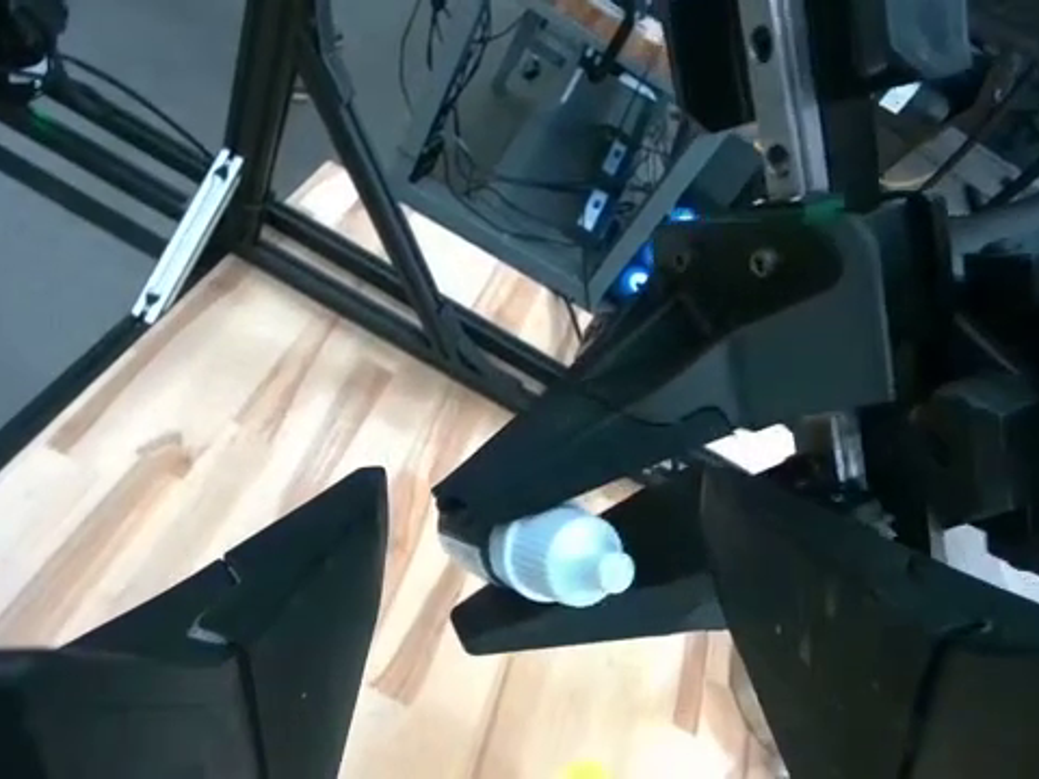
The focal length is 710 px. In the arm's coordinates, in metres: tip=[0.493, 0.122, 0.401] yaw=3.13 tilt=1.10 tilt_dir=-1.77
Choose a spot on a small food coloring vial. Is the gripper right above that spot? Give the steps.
Small food coloring vial: at (553, 559)
Where the gripper would land: (547, 520)
Gap right in the image ≈ 0.002 m
Gap up in the image ≈ -0.006 m
Image right, in the arm's axes = (cos(yaw), sin(yaw)) = (cos(3.13), sin(3.13)) = (-1.000, 0.012)
Image up, in the arm's axes = (-sin(yaw), cos(yaw)) = (-0.012, -1.000)
Move = gap right * image right + gap up * image up = 0.002 * (-1.000, 0.012) + (-0.006) * (-0.012, -1.000) = (-0.002, 0.006) m
Target = tip + move = (0.493, 0.122) + (-0.002, 0.006) = (0.491, 0.128) m
Distance to move = sqrt((-0.002)^2 + 0.006^2) = 0.006 m
Lined up (within 0.02 m)? 0.006 < 0.02, so yes
